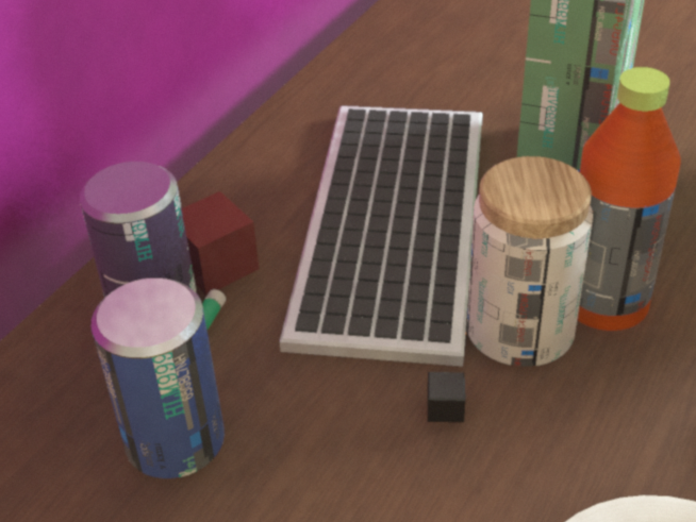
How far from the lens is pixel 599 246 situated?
0.715 meters

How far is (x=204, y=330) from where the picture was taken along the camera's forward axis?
626mm

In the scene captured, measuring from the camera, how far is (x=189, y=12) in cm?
93.4

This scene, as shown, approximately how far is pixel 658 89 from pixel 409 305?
0.231 m

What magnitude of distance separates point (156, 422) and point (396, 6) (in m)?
0.642

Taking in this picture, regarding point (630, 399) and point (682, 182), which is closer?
point (630, 399)

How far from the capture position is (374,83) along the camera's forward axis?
1018mm

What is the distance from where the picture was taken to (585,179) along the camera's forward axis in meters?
0.698

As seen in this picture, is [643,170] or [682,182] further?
[682,182]

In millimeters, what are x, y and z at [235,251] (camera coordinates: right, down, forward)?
(-85, -7, 797)

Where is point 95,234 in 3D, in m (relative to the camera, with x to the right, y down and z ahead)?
(-0.170, -0.018, 0.703)

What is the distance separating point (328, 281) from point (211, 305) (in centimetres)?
8.9

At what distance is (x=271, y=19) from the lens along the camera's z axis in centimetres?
105.8

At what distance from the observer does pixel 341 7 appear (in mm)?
1179

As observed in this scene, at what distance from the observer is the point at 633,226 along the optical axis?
0.696 meters

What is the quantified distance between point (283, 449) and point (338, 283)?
14.6 cm

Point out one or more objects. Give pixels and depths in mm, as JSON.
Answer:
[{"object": "jar", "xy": [528, 259], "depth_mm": 665}, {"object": "box", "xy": [580, 39], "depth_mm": 702}, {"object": "can", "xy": [160, 376], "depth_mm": 608}, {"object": "cube", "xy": [446, 397], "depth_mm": 688}]
